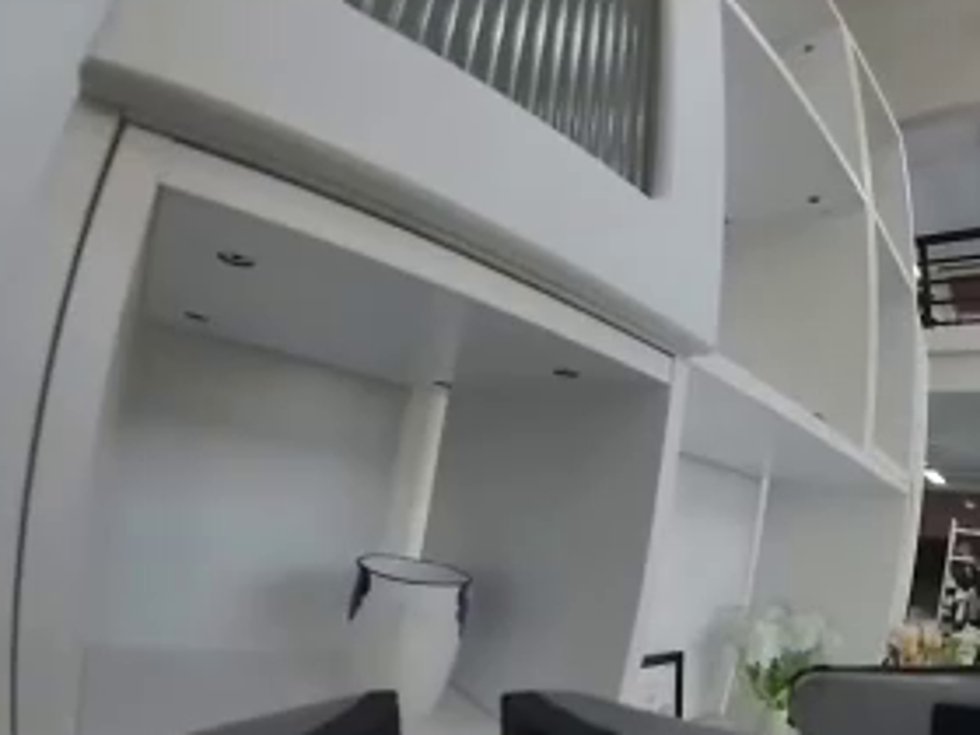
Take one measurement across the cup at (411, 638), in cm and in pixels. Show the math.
Physical span ≈ 6.7 cm
Edge pixels: (351, 627), (458, 647)
Span in pixels = √((458 − 351)² + (647 − 627)²) = 109 px
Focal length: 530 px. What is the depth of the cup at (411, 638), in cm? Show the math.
Distance = focal length × physical span / span in pixels = 530 × 6.7 / 109 = 32.6 cm
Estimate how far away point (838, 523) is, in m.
0.74
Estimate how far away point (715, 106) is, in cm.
27.0
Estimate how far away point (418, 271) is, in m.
0.18
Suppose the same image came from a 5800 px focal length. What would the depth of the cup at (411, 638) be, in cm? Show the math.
Distance = focal length × physical span / span in pixels = 5800 × 6.7 / 109 = 356.5 cm
